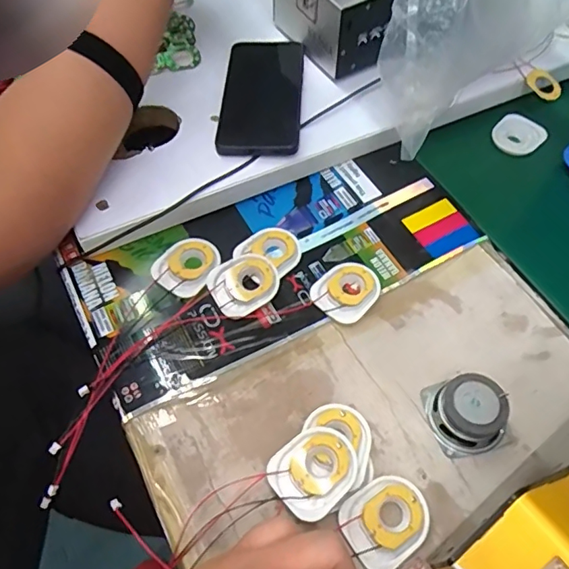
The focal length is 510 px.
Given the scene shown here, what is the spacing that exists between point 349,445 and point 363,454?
0.52 inches

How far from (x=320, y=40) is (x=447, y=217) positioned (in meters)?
0.231

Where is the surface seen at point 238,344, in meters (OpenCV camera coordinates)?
(-0.037, 0.048, 0.412)

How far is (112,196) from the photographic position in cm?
45.8

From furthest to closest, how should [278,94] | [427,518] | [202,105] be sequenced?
[278,94] > [202,105] > [427,518]

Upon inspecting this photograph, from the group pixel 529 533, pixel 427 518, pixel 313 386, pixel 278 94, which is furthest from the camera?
pixel 278 94

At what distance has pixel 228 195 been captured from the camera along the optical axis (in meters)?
0.481

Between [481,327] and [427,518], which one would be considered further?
[481,327]

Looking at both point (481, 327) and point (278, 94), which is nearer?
point (481, 327)

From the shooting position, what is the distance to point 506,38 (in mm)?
487

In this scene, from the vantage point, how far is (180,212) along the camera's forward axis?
1.511ft

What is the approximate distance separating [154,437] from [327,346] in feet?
0.494

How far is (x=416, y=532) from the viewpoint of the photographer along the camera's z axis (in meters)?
0.332

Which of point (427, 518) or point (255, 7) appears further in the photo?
point (255, 7)

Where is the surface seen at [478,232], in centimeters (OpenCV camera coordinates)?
(17.8, -4.7, 46.8)

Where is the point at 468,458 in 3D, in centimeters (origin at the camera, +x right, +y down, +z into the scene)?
(13.2, 12.5, 36.6)

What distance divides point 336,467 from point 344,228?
0.734 ft

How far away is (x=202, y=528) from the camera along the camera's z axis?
33.3 centimetres

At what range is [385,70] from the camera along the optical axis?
44.3cm

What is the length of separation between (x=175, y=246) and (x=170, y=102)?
7.03 inches

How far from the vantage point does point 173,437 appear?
369mm

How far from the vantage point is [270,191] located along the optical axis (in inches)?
19.53

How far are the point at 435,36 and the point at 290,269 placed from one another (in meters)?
0.220
